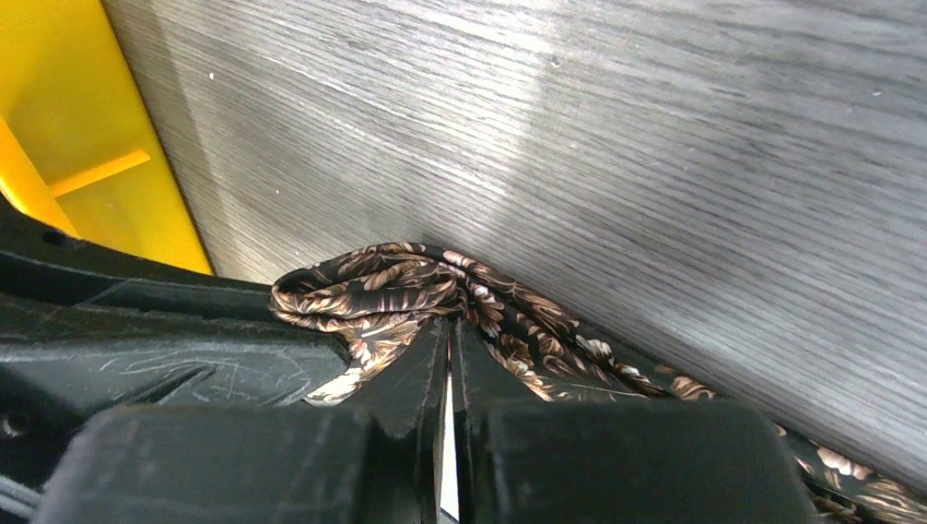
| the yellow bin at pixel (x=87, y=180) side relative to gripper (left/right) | Left |
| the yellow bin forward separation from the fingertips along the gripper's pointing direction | 6.6cm |
